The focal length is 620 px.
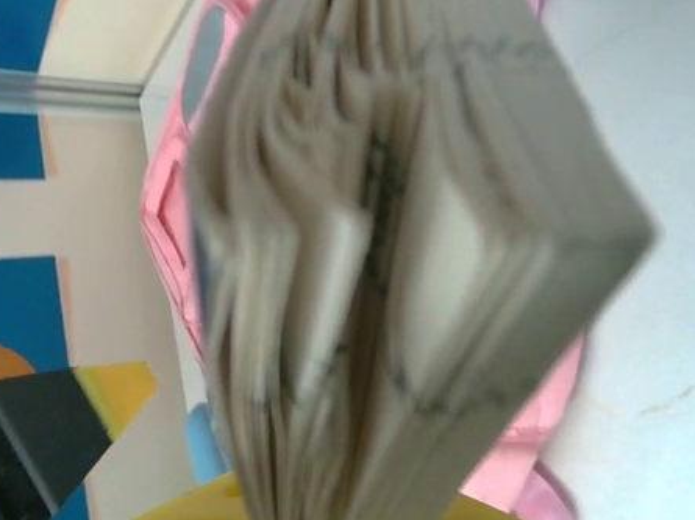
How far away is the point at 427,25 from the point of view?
0.190ft

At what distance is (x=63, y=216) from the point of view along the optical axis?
32.18 inches

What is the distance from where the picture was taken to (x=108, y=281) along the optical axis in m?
0.826

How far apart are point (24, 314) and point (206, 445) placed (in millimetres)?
319

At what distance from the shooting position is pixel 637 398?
0.947 ft

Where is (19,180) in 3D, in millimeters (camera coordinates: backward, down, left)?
(-801, -106, 438)

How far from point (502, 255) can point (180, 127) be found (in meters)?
0.547

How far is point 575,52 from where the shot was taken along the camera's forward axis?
305 millimetres

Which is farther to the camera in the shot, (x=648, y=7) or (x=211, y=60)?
(x=211, y=60)

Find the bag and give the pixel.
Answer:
(174, 164)

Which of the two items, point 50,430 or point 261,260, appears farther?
point 50,430

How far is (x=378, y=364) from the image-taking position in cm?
5.4

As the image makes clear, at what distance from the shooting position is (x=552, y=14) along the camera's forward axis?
1.034ft

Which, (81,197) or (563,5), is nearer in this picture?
(563,5)

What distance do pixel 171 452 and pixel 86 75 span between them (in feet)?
1.743

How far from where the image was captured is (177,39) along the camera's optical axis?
747 millimetres

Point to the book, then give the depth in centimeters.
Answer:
(405, 242), 5.3 centimeters

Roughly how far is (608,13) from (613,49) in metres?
0.017

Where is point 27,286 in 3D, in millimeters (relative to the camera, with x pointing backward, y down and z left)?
(-770, 34, 412)
